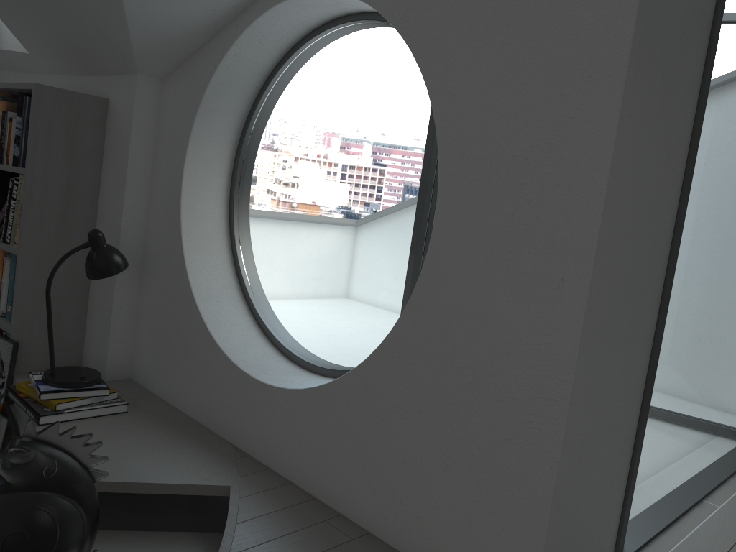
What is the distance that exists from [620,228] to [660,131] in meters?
0.32

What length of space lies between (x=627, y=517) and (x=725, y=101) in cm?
2471

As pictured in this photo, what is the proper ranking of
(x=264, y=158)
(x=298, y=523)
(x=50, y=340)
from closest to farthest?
(x=298, y=523)
(x=50, y=340)
(x=264, y=158)

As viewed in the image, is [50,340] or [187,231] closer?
[50,340]

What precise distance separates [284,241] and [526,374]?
2008 centimetres

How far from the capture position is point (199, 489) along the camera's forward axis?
2.20m

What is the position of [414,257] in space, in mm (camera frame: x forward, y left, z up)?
(19573, -1424, -24)

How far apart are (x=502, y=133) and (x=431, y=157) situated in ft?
58.8

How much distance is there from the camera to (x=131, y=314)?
313 cm

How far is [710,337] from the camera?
75.5ft

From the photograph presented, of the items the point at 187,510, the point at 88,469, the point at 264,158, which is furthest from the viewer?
the point at 264,158

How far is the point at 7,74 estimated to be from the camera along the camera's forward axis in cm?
358

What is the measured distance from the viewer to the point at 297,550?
189 centimetres

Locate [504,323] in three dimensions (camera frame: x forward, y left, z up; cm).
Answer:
(173, -37, -18)

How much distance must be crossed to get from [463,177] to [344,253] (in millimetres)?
20554

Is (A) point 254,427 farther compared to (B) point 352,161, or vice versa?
(B) point 352,161

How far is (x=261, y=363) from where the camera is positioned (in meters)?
2.64

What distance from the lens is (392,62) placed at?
31.2 meters

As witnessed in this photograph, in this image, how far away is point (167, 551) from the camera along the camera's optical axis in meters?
2.08

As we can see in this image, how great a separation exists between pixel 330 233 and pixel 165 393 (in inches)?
758

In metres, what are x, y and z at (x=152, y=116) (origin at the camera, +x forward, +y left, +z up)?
(3.04, 1.03, 0.67)

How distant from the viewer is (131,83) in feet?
9.83

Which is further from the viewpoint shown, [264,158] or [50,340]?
[264,158]
